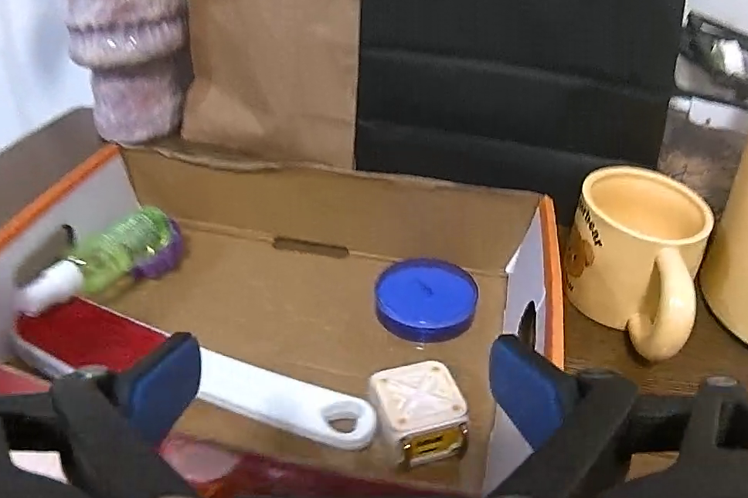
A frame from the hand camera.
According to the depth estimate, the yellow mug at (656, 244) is 30.6 cm from the camera.
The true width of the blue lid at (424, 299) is 6.4 cm.
